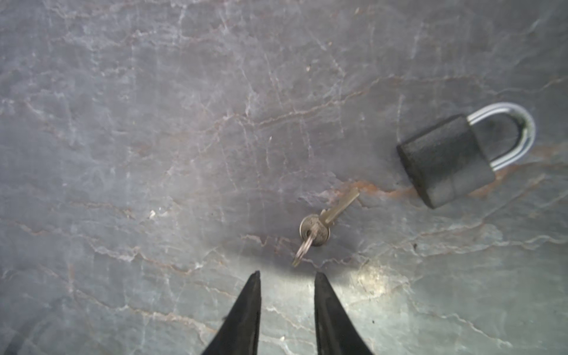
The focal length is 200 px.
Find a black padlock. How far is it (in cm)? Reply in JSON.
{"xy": [448, 159], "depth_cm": 8.7}
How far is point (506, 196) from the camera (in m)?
0.096
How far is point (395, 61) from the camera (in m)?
0.098
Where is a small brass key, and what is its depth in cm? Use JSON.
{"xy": [326, 221], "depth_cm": 11.2}
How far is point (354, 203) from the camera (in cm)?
10.9
